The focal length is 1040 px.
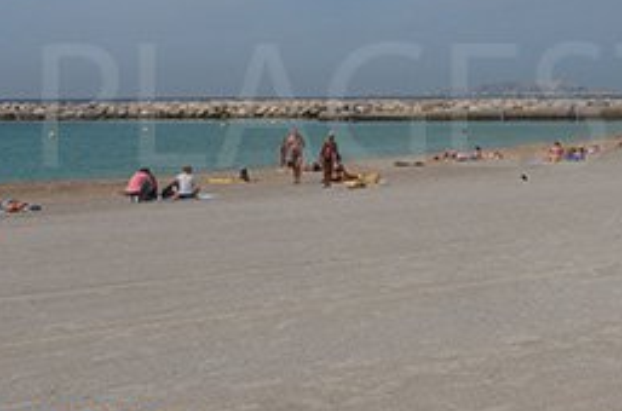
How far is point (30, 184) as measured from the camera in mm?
27786

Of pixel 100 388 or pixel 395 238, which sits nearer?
pixel 100 388

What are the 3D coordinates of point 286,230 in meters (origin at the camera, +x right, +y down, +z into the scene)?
(-0.30, 0.32, 13.83)

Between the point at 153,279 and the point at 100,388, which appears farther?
the point at 153,279

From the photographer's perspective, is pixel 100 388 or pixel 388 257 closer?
pixel 100 388

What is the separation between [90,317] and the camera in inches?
332

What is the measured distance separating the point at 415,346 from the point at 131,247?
6.18 m

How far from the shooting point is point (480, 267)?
1020 cm

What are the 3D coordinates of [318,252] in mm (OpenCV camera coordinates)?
(93, 509, 11590)

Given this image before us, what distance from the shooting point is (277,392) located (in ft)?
20.1

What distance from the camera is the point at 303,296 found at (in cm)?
902

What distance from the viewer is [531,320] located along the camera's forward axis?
7725 millimetres

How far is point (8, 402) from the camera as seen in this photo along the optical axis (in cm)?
617

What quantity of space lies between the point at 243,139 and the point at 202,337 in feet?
181

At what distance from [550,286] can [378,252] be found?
9.06ft

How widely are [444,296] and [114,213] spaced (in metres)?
9.67

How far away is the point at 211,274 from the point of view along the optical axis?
409 inches

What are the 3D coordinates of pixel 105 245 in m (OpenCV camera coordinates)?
(-2.42, 0.45, 12.91)

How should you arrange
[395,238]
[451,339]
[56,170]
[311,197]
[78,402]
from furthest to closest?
[56,170] → [311,197] → [395,238] → [451,339] → [78,402]

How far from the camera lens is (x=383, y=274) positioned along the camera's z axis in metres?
10.00

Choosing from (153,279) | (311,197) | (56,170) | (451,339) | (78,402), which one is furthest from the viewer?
(56,170)

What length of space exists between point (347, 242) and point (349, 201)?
5.86 meters

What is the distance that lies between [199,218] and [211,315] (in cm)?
761
